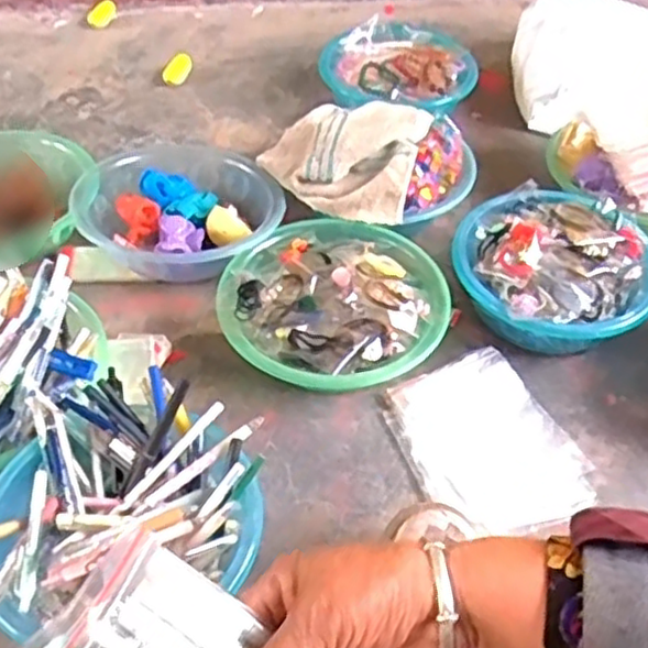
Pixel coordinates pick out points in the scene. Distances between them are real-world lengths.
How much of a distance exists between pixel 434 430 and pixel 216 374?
244 mm

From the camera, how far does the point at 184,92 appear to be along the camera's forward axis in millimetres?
1250

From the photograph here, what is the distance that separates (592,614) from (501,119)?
3.273ft

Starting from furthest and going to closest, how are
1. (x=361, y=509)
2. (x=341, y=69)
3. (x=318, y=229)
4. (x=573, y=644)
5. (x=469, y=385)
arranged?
(x=341, y=69)
(x=318, y=229)
(x=469, y=385)
(x=361, y=509)
(x=573, y=644)

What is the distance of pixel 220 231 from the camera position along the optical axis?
912 mm

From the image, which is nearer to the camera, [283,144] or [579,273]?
[579,273]

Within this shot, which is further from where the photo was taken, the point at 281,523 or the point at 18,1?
the point at 18,1

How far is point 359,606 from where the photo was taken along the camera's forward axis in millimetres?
323

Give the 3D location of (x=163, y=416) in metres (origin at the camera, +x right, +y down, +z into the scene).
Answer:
(-0.137, 0.079, 0.657)

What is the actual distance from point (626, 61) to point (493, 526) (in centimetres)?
77.1

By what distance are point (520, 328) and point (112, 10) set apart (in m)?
1.00

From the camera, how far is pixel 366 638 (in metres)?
0.33

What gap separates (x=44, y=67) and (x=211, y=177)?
1.578ft

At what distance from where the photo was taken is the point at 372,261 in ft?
2.81

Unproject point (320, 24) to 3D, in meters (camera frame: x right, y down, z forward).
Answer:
(-0.006, -0.538, 1.413)

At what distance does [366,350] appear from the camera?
77.1 cm

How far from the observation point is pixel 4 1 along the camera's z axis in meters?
1.42

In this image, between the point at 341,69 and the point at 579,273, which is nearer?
the point at 579,273

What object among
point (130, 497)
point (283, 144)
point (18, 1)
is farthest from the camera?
point (18, 1)

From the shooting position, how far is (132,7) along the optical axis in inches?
56.74

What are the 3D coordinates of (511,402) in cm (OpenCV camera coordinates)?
(19.6, 8.2, 80.3)

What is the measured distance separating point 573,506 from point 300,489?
25.7 cm

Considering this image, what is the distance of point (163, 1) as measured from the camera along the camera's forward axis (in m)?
1.45
